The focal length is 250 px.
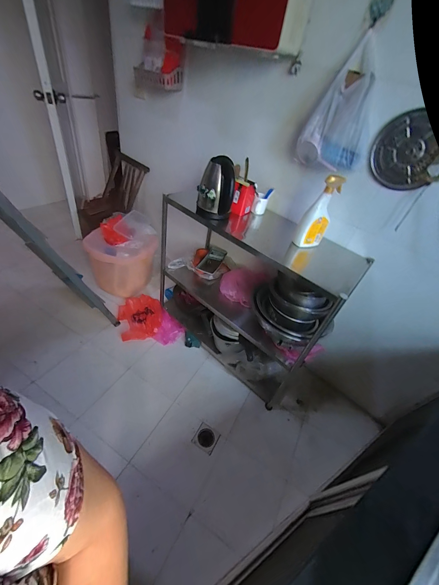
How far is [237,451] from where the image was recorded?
109.0 centimetres

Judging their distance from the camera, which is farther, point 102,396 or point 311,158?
point 102,396

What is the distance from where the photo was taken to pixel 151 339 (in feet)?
4.707

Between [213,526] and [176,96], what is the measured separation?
6.474 ft

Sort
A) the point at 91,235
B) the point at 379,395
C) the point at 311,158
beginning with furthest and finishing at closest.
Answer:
the point at 91,235
the point at 379,395
the point at 311,158

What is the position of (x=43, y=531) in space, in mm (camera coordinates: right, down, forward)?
(-121, 164, 170)

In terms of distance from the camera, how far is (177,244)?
1537 mm

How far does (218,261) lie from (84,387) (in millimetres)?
971

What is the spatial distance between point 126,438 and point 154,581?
0.442 meters

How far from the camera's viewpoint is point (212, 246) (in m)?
1.560

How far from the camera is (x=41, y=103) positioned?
1598mm

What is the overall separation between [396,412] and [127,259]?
1.617m

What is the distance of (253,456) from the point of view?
1090 mm

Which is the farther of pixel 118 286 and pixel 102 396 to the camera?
pixel 118 286

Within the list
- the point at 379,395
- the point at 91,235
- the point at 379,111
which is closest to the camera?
the point at 379,111

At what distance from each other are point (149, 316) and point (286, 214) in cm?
97.6

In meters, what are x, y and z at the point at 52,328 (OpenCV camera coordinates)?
(-0.920, 0.200, 1.357)

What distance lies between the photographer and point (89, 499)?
0.788 ft

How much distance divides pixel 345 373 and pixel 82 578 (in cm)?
141.5

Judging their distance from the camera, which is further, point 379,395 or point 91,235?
point 91,235

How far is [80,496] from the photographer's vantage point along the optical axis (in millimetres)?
206

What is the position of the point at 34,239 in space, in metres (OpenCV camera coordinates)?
(-0.725, -0.209, 0.969)

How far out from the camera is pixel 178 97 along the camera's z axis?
134.3 cm
